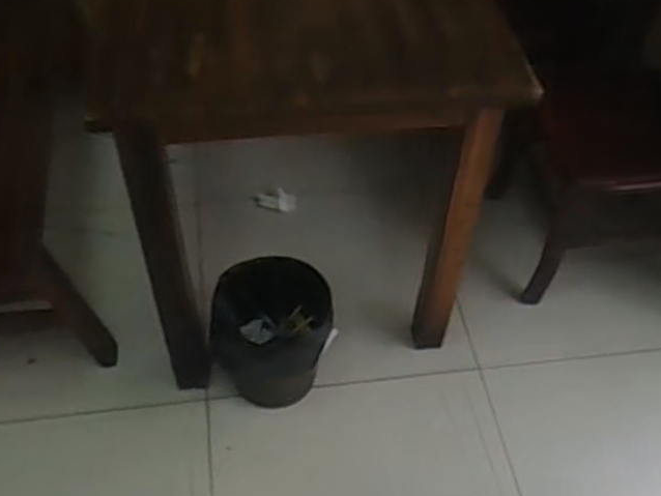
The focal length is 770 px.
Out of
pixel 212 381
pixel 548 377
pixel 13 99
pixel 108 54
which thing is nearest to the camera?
pixel 108 54

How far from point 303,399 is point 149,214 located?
546mm

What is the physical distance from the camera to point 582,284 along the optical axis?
1819mm

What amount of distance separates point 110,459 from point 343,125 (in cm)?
82.3

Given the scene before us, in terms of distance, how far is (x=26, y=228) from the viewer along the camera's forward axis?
148.1 cm

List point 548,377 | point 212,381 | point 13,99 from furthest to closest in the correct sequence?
point 548,377 > point 212,381 > point 13,99

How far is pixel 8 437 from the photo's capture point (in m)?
1.538

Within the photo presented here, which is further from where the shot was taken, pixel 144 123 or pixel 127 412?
pixel 127 412

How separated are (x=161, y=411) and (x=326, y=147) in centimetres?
79.2

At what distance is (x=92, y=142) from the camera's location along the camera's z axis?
5.387 feet

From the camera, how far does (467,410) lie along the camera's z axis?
5.029 feet

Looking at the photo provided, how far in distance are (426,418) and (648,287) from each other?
0.649 meters

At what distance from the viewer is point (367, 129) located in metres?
1.183

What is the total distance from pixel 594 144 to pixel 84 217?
4.290ft

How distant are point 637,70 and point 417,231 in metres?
0.660

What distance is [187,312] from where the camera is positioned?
1437 millimetres

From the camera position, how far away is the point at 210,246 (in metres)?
1.932

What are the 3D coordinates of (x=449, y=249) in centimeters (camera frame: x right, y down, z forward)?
(22.2, 0.2, 144.0)

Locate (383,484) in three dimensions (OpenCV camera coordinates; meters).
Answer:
(0.105, 0.463, 1.511)

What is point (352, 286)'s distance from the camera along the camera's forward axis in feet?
6.631

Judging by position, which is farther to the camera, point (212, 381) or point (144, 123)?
point (212, 381)

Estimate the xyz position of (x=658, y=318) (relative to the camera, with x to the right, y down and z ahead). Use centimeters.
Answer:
(76.0, 16.3, 178.3)

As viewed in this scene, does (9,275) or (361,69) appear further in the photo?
(9,275)
